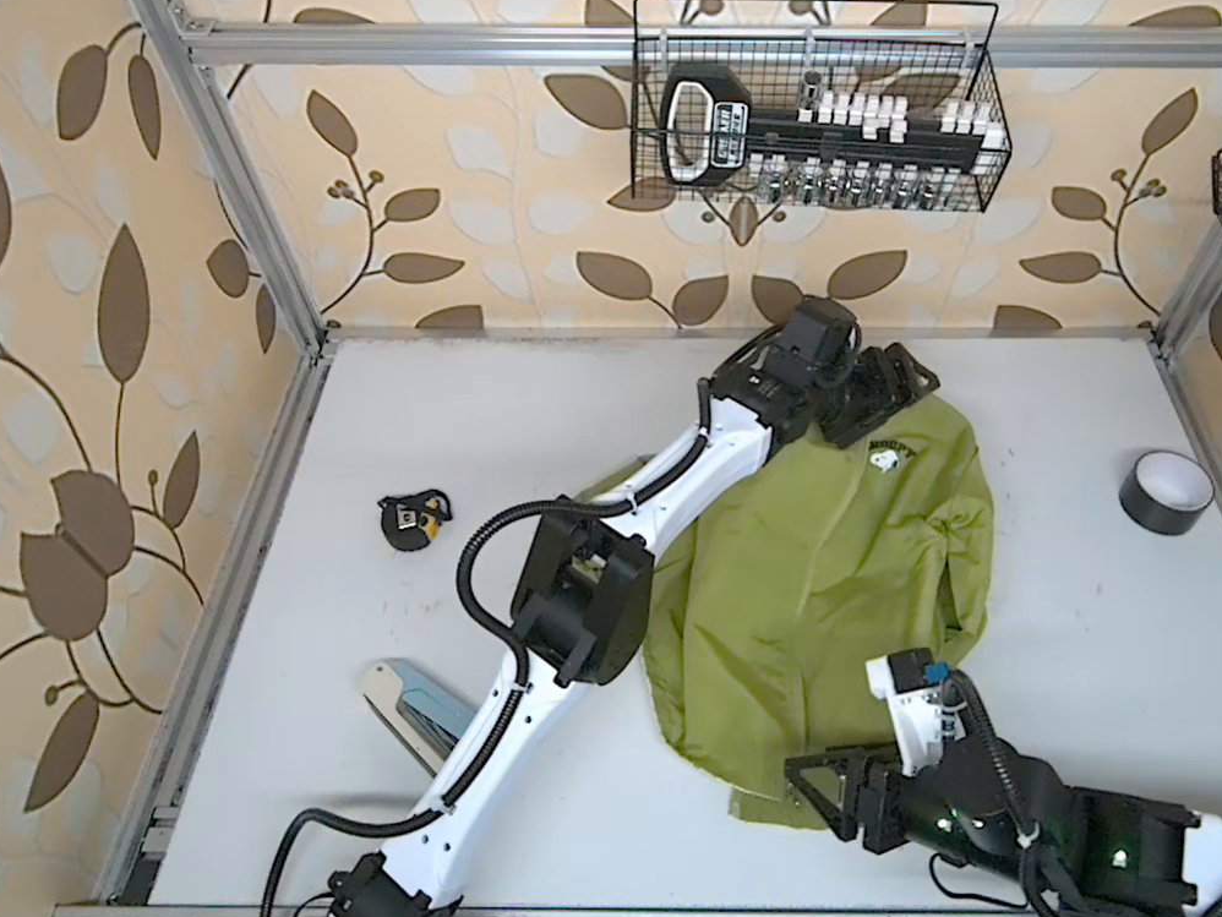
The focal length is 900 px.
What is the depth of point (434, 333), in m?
1.25
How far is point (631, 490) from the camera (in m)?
0.70
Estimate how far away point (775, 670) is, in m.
0.91
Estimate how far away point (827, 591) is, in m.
0.96
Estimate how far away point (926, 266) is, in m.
1.19
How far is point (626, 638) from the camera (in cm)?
65.7
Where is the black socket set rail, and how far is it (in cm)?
(820, 147), 86.0 cm
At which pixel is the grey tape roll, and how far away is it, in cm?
(1162, 492), 105.9 cm
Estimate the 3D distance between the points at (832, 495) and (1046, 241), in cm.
47.2
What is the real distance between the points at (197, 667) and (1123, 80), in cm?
119.6
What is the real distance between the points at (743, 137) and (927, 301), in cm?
47.2
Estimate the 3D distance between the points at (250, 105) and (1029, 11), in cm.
84.5
